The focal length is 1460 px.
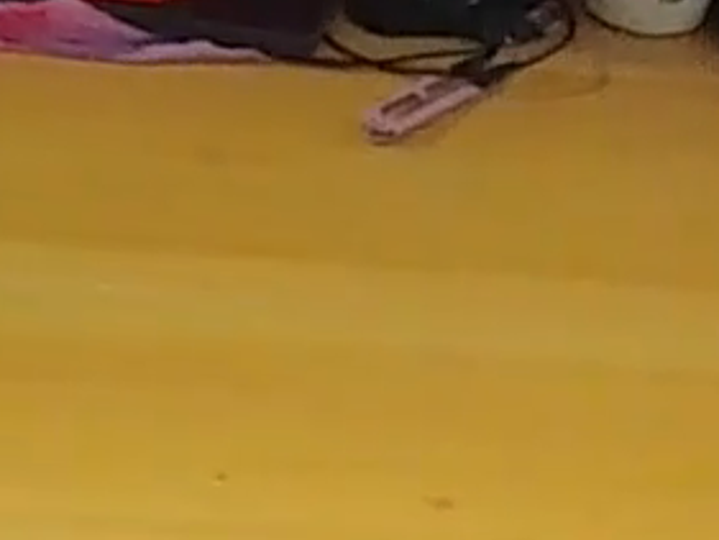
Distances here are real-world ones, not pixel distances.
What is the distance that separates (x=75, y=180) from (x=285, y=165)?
0.093m

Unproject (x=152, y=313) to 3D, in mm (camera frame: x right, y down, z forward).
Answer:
(-84, 18, 608)

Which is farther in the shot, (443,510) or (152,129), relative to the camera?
(152,129)

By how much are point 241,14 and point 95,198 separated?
0.524 ft

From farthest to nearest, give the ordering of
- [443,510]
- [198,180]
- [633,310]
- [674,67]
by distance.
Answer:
[674,67], [198,180], [633,310], [443,510]

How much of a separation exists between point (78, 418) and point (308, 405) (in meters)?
0.086

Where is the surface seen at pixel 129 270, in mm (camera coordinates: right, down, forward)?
(-97, 0, 628)

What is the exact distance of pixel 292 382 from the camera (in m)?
0.574

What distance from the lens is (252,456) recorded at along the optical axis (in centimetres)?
54.7

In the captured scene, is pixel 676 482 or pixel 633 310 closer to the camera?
pixel 676 482

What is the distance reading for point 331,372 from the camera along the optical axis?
0.579 metres

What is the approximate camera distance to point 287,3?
751mm

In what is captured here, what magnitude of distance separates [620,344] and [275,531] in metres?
0.158

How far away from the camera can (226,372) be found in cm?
58.0

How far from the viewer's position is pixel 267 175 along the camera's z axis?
66.4cm

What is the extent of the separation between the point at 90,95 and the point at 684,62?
303 millimetres

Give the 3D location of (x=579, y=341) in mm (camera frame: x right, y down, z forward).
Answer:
(88, 29, 581)

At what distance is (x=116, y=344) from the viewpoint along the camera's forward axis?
594 millimetres

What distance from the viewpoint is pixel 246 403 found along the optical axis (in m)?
0.566

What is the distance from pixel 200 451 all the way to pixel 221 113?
0.195 m

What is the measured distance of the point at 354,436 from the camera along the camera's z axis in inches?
21.76

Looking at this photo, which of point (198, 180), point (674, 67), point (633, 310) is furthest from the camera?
point (674, 67)
